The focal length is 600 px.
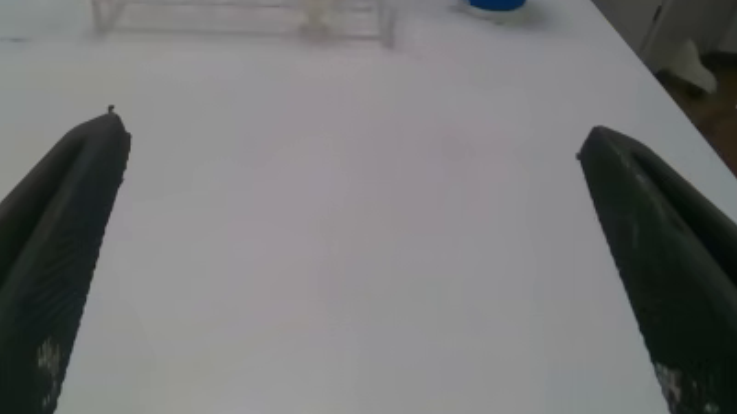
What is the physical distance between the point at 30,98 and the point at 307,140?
7.68 inches

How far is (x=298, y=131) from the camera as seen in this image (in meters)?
0.39

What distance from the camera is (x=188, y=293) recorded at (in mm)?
286

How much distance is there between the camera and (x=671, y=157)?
15.78 inches

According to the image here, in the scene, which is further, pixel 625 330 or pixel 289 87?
pixel 289 87

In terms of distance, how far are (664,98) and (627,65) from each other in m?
0.05

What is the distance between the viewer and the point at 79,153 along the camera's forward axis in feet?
0.33

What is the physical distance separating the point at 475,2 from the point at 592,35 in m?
0.10

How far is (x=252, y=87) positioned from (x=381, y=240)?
0.535ft

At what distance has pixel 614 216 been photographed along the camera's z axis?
0.11m

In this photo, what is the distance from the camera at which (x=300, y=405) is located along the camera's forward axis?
0.25 metres

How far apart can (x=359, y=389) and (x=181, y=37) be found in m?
0.32

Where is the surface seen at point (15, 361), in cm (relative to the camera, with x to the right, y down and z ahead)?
(-4.5, 2.0, 7.2)

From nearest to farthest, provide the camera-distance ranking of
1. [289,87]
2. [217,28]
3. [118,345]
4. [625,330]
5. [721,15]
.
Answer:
[118,345], [625,330], [289,87], [217,28], [721,15]

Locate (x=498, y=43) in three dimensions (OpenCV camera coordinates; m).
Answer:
(0.105, -0.134, 0.492)

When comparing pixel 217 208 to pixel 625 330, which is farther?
pixel 217 208

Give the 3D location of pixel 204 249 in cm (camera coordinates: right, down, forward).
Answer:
(-8.6, 2.2, 30.7)

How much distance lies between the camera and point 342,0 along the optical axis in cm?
46.7

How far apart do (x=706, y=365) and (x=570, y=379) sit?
0.663ft

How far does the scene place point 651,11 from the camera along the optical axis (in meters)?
1.61

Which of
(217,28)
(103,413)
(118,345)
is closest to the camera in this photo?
(103,413)

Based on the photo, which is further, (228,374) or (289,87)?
(289,87)

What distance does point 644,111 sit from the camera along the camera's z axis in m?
0.44
